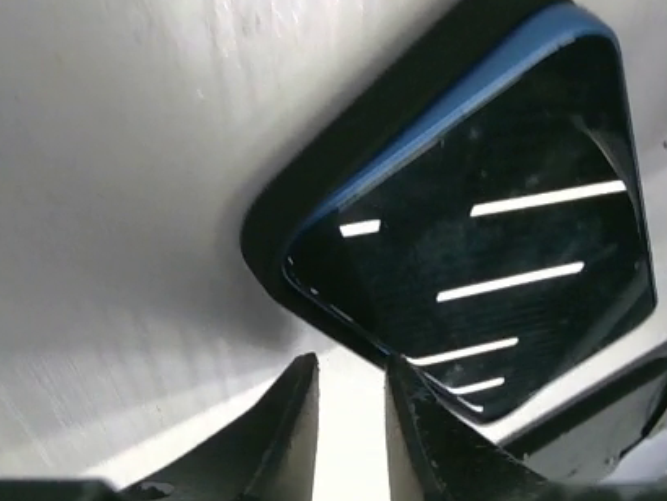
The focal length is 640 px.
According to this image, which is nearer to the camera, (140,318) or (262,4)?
(262,4)

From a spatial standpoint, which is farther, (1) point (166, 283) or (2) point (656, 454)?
(2) point (656, 454)

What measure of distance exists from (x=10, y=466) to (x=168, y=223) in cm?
6.1

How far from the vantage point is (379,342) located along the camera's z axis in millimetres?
135

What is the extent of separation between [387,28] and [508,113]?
2.4 cm

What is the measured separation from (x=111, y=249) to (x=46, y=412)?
0.038 metres

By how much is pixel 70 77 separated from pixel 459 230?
0.235ft

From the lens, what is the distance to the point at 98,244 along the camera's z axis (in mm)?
102

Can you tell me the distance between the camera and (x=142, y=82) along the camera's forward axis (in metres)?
0.090

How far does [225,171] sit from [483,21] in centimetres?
4.9

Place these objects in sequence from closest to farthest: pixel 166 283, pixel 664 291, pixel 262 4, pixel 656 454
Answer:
pixel 262 4 → pixel 166 283 → pixel 664 291 → pixel 656 454

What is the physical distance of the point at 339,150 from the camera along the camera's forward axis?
10.9cm

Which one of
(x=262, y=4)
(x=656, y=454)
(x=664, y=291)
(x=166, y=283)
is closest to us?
(x=262, y=4)

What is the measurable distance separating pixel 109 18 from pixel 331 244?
0.049m

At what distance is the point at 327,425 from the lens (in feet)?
0.589

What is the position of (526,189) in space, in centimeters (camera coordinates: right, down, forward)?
(3.7, -1.2, 12.3)

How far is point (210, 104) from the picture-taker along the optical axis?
0.319 ft

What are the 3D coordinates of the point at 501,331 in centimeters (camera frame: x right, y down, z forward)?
(4.1, 1.9, 15.1)

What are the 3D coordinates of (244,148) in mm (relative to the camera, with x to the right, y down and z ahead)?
(-14, -16, 105)

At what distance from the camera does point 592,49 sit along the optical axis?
10.7 cm

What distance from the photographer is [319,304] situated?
118 millimetres

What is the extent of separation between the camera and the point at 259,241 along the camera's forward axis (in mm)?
112

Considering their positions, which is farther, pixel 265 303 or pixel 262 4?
pixel 265 303
